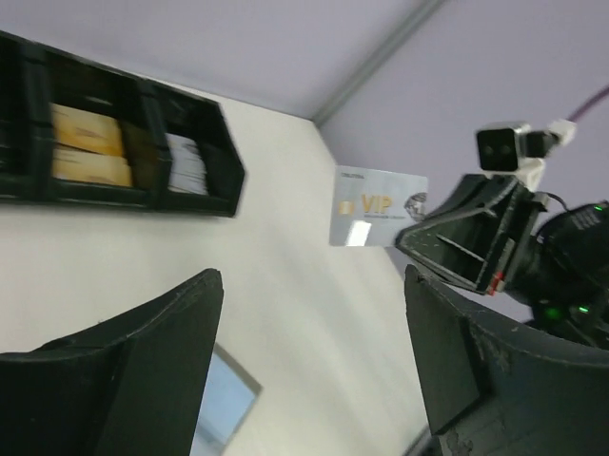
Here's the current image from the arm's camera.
(1) Is the grey card at column 377, row 203 on the left or right of the gripper as seen in the photo?
Solution: right
(2) Ignoring left-right and up-down, how far ahead of the fingers along the approach axis is the grey card at column 377, row 203?
Solution: 10.1 cm
